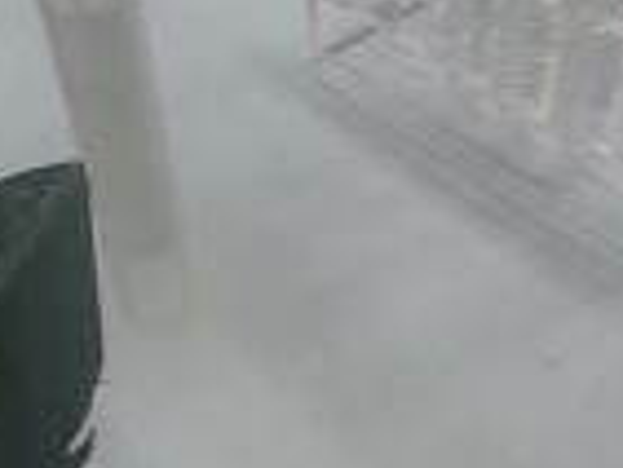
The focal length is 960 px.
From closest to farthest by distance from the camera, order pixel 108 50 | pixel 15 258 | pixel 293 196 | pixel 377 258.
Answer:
pixel 15 258
pixel 108 50
pixel 377 258
pixel 293 196

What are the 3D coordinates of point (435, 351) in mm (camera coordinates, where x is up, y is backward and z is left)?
(-31, -256, -33)

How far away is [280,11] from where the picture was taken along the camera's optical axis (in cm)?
38.8

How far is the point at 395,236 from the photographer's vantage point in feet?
0.95

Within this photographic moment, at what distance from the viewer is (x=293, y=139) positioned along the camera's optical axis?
1.067ft

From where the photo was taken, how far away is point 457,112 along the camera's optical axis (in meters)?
0.32

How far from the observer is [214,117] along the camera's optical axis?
13.30 inches

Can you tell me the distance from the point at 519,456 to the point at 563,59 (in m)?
0.11

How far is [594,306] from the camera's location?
0.26 meters

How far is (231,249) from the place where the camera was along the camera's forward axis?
0.29m

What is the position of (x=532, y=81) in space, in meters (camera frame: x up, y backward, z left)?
(0.045, -0.282, -0.065)

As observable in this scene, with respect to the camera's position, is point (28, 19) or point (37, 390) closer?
point (37, 390)

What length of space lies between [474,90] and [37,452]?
244 millimetres

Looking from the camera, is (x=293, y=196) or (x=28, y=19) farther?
(x=28, y=19)

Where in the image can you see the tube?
[112,81]

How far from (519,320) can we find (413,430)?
47mm

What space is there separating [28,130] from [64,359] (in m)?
0.27

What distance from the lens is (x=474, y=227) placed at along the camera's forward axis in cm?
28.8
